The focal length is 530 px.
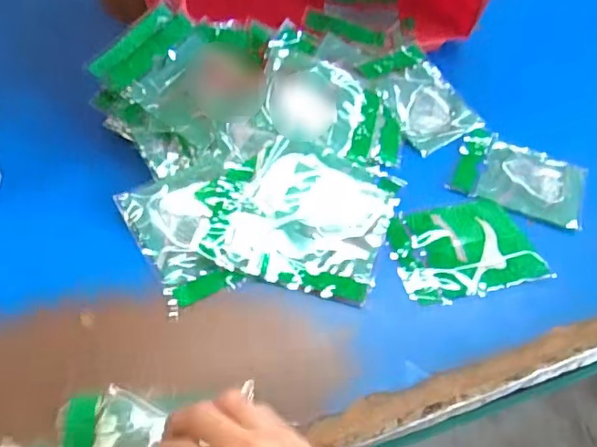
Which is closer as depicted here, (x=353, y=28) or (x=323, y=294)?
(x=323, y=294)

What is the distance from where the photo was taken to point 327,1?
708 millimetres

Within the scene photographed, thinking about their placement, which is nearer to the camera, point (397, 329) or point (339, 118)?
point (397, 329)

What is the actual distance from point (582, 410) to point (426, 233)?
921 mm

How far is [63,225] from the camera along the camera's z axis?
0.55m

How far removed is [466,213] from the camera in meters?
0.54

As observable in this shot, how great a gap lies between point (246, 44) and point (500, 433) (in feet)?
3.18

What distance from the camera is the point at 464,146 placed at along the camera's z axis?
60.3 cm

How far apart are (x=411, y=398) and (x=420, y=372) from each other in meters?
0.02

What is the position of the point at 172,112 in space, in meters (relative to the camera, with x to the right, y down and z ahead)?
(-0.127, -0.112, 0.539)

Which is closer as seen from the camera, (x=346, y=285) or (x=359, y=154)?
(x=346, y=285)

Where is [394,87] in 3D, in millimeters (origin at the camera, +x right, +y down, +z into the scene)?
(112, -159, 621)

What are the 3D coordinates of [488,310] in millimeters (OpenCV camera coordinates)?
(168, 77, 470)

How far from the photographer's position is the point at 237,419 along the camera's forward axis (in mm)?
338

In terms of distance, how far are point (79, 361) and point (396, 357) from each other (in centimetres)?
25.0

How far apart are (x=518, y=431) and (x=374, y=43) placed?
896 mm

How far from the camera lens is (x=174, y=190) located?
511 millimetres

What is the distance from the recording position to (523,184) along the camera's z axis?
0.58m

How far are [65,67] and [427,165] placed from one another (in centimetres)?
43.1

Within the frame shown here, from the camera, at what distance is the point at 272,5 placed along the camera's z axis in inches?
26.38

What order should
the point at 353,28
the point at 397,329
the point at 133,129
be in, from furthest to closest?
1. the point at 353,28
2. the point at 133,129
3. the point at 397,329

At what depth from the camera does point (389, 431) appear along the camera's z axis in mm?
423

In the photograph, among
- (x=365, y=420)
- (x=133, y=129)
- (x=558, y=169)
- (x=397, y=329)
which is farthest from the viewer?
(x=558, y=169)
